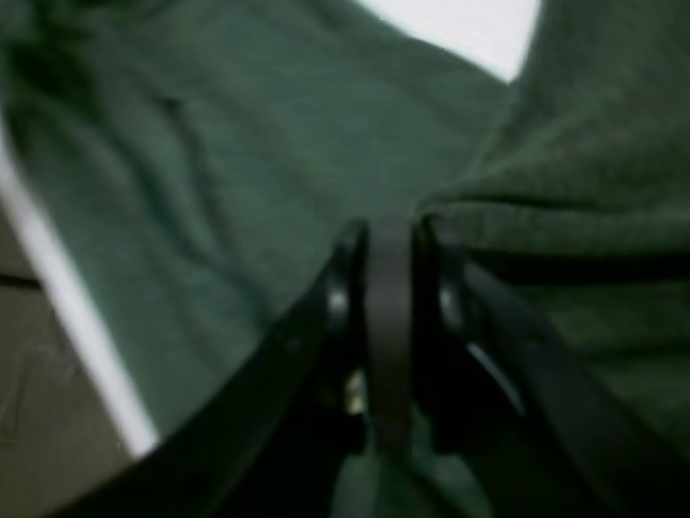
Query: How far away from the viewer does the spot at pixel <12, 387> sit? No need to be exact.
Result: 1.59 m
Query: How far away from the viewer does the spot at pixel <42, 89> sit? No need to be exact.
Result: 0.31 m
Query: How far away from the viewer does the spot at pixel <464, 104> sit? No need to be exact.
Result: 0.18 m
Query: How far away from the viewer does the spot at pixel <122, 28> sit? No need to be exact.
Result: 0.29 m
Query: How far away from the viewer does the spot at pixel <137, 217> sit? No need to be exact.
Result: 0.25 m
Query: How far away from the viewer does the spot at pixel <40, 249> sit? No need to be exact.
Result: 0.29 m
